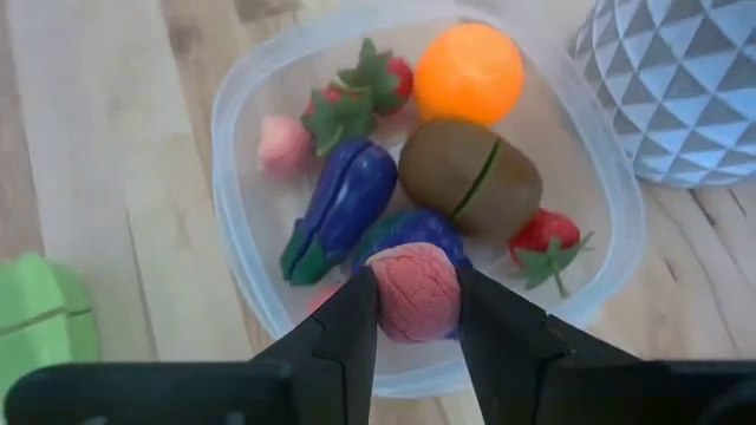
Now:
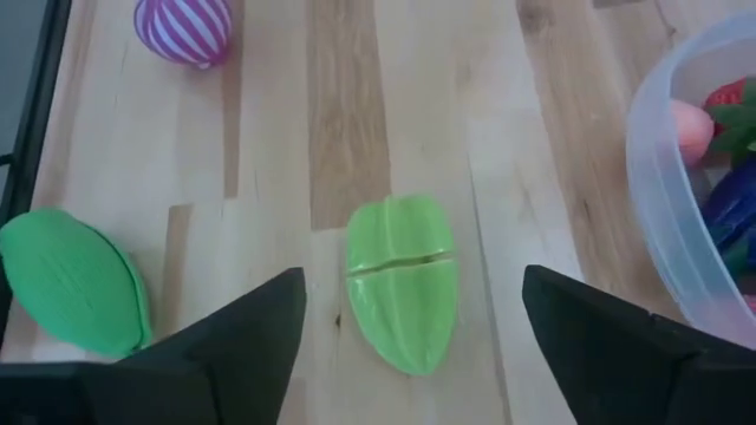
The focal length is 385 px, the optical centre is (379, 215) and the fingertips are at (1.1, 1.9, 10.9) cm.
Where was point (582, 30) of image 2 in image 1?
[231, 47]
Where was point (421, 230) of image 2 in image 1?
[18, 294]
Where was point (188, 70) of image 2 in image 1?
out of view
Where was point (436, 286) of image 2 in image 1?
[37, 347]
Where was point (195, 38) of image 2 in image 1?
out of view
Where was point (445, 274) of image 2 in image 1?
[48, 334]
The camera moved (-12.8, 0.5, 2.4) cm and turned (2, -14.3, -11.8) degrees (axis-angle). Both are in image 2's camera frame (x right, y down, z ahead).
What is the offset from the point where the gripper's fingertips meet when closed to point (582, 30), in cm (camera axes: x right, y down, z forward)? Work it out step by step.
Match in image 1: (231, 47)
Lens distortion: small
Without the rotation = (231, 47) rotated by (-2, 14.3, 11.8) degrees = (367, 55)
Parallax in x = 367 - 582 = -215 px
Pixels from centre = 367 - 379 = -12 px
Depth = (focal length * move right - pixels from centre * move ahead) / parallax = (385 * (-12.8) - (-12) * 2.4) / (-215) = (-4928 - (-28.8)) / (-215) = -4899.2 / (-215) = 22.8 cm
Right of the camera: about 12.2 cm
Down from the camera: about -11.1 cm
From the fingertips = (right, down, depth) - fingertips = (12.2, -11.1, 22.8) - (1.1, 1.9, 10.9) = (11.1, -13.0, 11.9) cm
If I closed now, would that point be between the fingertips? no
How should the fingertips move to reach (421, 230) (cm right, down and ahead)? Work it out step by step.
Match in image 1: (18, 294)
Lens distortion: small
Without the rotation = (18, 294) rotated by (-2, 14.3, 11.8) degrees = (158, 239)
Parallax in x = 158 - 421 = -263 px
Pixels from centre = 158 - 379 = -221 px
Depth = (focal length * move right - pixels from centre * move ahead) / parallax = (385 * (-12.8) - (-221) * 2.4) / (-263) = (-4928 - (-530.4)) / (-263) = -4397.6 / (-263) = 16.7 cm
Right of the camera = (x - centre x) * depth / focal length = (421 - 379) * 16.7 / 385 = 1.8 cm
Down from the camera = (y - centre y) * depth / focal length = (230 - 215) * 16.7 / 385 = 0.7 cm
From the fingertips = (right, down, depth) - fingertips = (1.8, 0.7, 16.7) - (1.1, 1.9, 10.9) = (0.7, -1.2, 5.8) cm
If I closed now, would that point be between the fingertips? no
